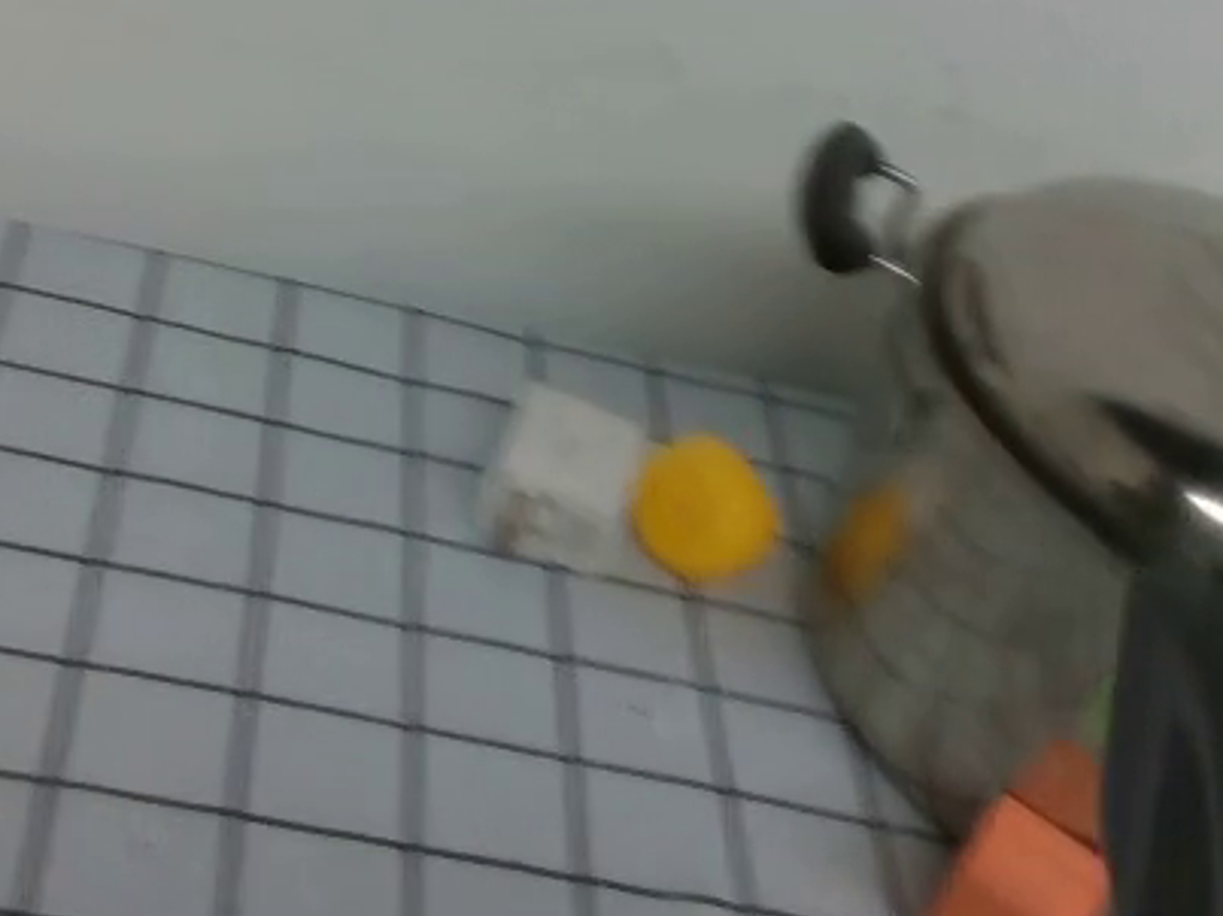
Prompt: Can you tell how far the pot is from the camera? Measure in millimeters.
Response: The z-distance from the camera to the pot is 555 mm.

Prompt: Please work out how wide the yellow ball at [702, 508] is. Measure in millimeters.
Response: The real-world width of the yellow ball at [702, 508] is close to 47 mm.

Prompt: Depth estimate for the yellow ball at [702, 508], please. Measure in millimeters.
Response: The range from the camera to the yellow ball at [702, 508] is 649 mm.

